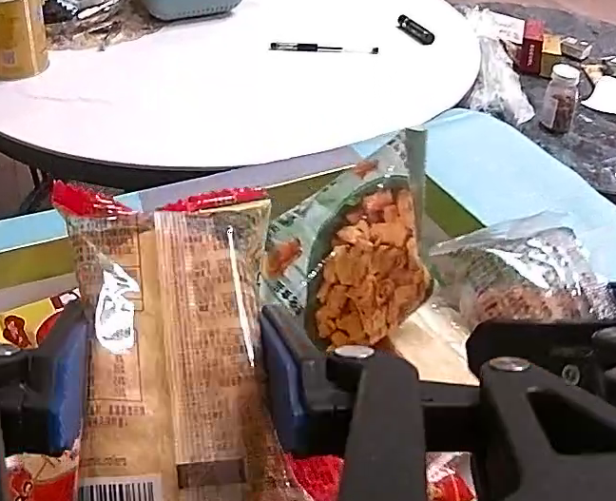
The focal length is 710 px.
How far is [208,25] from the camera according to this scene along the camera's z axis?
3.166 feet

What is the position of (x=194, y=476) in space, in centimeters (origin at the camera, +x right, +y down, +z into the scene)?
(-1.9, 4.1, 12.4)

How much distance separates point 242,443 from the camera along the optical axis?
0.422 feet

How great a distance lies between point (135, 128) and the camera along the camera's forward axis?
0.737 meters

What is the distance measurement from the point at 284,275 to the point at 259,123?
0.513m

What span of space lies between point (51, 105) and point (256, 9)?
1.281 ft

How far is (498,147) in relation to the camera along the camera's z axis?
1.805 feet

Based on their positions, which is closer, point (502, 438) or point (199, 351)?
point (502, 438)

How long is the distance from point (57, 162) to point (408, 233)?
1.708 ft

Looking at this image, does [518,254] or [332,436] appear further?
[518,254]

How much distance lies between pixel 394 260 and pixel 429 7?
881 millimetres

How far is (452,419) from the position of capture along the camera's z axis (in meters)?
0.100

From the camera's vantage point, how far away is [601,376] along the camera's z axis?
13.5 cm

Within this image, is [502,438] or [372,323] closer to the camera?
[502,438]

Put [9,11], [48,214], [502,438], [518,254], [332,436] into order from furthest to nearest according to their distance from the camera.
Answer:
1. [9,11]
2. [48,214]
3. [518,254]
4. [332,436]
5. [502,438]

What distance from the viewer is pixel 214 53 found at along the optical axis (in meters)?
0.894

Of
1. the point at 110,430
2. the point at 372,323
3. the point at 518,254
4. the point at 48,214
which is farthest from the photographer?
the point at 48,214

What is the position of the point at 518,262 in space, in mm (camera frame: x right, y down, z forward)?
(57, 4, 187)

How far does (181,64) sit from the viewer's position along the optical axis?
0.863 m

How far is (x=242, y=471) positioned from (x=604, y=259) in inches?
15.07

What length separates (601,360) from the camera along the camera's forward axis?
139 millimetres

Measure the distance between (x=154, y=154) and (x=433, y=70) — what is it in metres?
0.387

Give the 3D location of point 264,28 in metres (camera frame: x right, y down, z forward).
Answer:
(-0.056, -0.308, 0.961)
